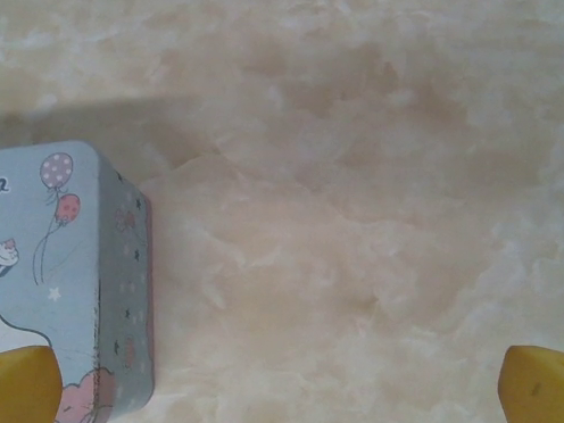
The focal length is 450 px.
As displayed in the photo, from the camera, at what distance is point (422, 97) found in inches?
11.09

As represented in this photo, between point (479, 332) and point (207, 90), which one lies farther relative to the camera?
point (207, 90)

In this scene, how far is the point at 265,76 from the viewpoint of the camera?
0.293 meters

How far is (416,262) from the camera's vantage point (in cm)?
25.5

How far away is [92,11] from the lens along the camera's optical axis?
31.6 centimetres

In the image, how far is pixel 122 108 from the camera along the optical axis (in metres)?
0.293

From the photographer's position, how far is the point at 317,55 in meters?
0.294

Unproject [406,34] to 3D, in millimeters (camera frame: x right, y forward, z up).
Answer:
(83, 295, 118)

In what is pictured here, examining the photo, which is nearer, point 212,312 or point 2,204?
point 2,204

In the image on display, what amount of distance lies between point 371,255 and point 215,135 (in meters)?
0.121

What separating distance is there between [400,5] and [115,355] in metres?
0.276

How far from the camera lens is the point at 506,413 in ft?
0.309

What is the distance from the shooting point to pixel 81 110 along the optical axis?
0.966 feet

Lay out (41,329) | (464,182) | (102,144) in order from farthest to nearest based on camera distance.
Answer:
(102,144) > (464,182) > (41,329)

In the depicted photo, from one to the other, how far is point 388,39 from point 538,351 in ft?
0.830

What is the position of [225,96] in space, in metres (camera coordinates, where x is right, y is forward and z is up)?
(-0.037, 0.291, 0.076)

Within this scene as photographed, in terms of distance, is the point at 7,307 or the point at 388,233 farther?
the point at 388,233

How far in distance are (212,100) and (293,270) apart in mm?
123

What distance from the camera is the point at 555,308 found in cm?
24.3

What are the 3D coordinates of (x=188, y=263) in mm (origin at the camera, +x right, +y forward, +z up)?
(-55, 263, -30)

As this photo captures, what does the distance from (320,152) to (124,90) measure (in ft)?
0.455

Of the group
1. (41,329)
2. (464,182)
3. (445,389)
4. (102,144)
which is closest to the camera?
(41,329)

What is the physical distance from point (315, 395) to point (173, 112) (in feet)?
0.630
